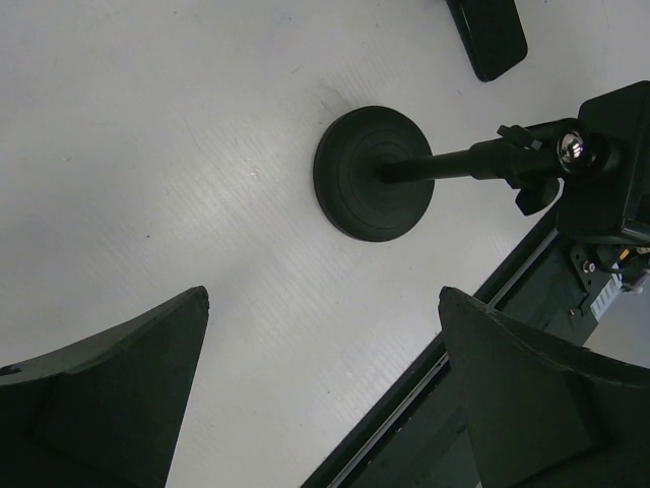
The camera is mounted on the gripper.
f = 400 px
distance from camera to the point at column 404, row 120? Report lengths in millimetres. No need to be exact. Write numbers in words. Three hundred thirty-six millimetres.
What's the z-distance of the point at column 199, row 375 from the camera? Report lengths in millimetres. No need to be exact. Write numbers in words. Two hundred ninety-four millimetres.
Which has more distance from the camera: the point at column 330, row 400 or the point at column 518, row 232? The point at column 518, row 232.
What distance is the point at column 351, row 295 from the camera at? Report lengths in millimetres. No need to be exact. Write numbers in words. Three hundred forty-three millimetres.
